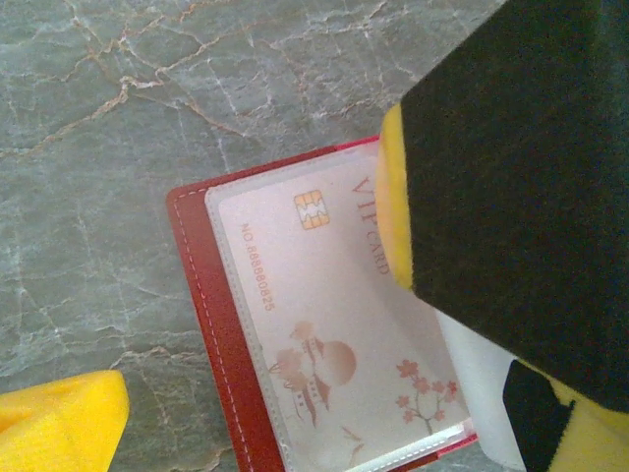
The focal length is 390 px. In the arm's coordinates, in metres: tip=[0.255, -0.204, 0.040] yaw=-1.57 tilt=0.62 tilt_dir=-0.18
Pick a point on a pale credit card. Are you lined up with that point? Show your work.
Pale credit card: pixel (357, 378)
Going straight down, the gripper lands at: (306, 365)
Offset right in the picture ≈ 0.016 m
Offset up in the picture ≈ -0.004 m
Picture right, in the arm's axes = (cos(yaw), sin(yaw)) = (cos(-1.57), sin(-1.57)) = (0.001, -1.000)
Picture up, in the arm's axes = (-sin(yaw), cos(yaw)) = (1.000, 0.001)
Move = offset right * picture right + offset up * picture up = 0.016 * (0.001, -1.000) + (-0.004) * (1.000, 0.001) = (-0.004, -0.016) m
New position = tip + move = (0.255, -0.204) + (-0.004, -0.016) = (0.251, -0.220) m
Length of the move = sqrt((-0.004)^2 + (-0.016)^2) = 0.016 m
Lined up (within 0.02 m)? 0.016 < 0.02, so yes
